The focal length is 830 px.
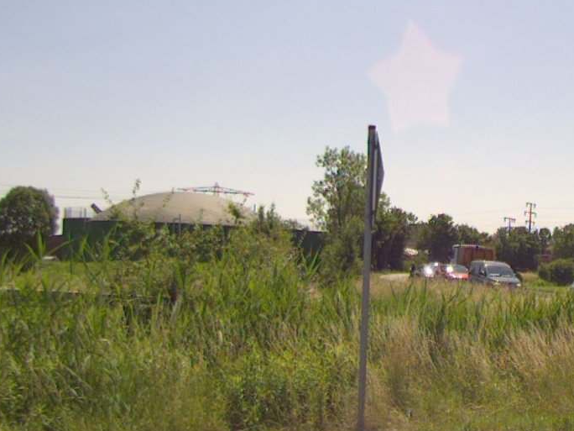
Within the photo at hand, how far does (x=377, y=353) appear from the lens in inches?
380

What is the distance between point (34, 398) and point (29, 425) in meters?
0.68

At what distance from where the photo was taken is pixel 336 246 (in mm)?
59314

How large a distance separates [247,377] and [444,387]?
2161 millimetres

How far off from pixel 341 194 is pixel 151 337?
2513 inches

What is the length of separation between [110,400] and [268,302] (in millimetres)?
2780

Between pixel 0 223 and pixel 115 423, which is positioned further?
pixel 0 223

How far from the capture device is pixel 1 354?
27.8ft

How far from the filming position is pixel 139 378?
320 inches

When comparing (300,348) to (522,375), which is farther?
(522,375)

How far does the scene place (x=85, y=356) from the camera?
27.6 feet

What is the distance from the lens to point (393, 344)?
9.33m

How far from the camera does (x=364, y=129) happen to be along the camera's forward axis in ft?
23.1

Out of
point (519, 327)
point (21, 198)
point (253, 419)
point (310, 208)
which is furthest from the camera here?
point (21, 198)

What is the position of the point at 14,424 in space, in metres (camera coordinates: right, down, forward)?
(-2.43, 1.84, 7.93)

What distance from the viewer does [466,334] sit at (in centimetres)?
1054

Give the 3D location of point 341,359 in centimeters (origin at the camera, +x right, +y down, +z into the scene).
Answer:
(63, 156, 934)

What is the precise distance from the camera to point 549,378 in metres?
9.49

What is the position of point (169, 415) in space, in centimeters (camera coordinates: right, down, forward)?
(-103, 174, 763)

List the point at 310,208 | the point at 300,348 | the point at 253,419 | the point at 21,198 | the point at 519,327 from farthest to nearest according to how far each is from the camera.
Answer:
the point at 21,198 → the point at 310,208 → the point at 519,327 → the point at 300,348 → the point at 253,419

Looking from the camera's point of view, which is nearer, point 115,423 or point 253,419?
point 115,423

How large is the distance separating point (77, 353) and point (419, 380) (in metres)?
3.75

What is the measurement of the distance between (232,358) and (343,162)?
196 ft
